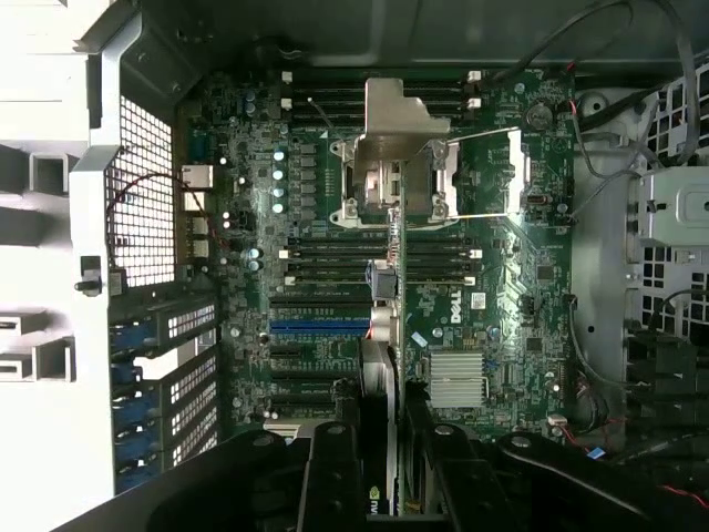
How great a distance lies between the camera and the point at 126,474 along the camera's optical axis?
0.777 ft

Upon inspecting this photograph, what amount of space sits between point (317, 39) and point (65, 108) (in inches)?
9.13

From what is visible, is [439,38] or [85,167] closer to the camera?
[85,167]

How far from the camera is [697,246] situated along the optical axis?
0.27m

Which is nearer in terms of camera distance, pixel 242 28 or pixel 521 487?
pixel 521 487

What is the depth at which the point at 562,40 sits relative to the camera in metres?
0.30

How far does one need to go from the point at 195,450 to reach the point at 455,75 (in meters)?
0.34

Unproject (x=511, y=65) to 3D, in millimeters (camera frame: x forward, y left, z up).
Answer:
(342, -125, 162)

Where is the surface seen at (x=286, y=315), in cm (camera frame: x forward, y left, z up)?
(35.5, 5.5, -3.6)

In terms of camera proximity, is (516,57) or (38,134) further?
(38,134)

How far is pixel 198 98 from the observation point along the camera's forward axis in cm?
32.9

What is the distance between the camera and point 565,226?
1.132 ft

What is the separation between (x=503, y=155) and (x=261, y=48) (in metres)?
0.20

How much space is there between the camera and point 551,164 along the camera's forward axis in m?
0.35

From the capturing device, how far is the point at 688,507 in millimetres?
77

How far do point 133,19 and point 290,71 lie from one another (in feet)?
0.46

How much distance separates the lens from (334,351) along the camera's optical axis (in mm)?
356

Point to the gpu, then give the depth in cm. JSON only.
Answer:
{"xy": [380, 356], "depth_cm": 14.9}

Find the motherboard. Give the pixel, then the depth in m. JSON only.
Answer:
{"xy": [332, 289], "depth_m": 0.353}
